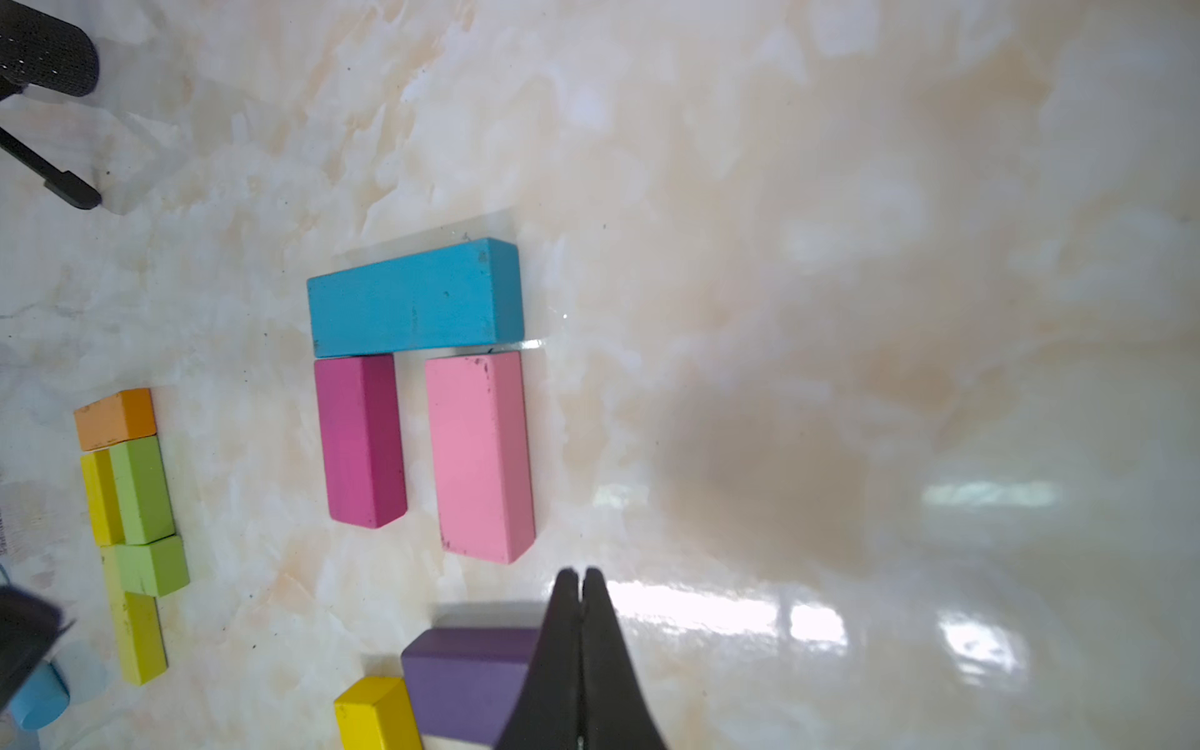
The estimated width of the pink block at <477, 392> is 0.03 m.
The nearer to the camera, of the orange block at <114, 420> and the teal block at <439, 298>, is the teal block.
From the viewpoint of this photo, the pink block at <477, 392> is 0.12 m away.
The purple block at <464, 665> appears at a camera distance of 0.14 m.
